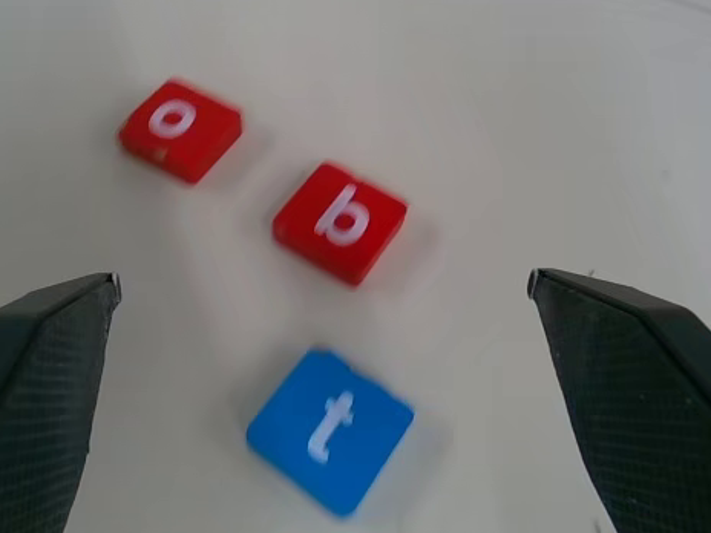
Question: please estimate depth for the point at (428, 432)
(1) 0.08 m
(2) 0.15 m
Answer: 2

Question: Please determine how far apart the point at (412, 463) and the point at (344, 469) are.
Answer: 0.02 m

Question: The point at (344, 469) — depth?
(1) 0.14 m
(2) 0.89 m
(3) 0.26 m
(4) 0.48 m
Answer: 1

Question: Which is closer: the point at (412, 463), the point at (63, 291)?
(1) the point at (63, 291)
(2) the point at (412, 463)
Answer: 1

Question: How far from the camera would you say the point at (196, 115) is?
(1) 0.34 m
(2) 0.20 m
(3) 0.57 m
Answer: 2

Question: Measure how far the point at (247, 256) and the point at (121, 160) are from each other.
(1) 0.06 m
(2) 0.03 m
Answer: 1

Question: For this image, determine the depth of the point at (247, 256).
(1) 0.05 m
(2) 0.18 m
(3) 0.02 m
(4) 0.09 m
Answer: 2

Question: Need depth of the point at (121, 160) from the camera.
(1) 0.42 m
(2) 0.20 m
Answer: 2

